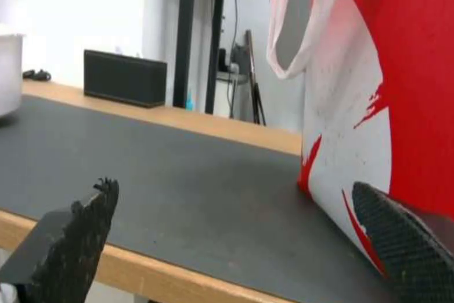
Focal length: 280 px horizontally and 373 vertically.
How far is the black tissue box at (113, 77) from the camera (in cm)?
77.5
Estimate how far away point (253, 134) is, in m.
0.692
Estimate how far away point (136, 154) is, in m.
0.439
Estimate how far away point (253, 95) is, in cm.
284.3
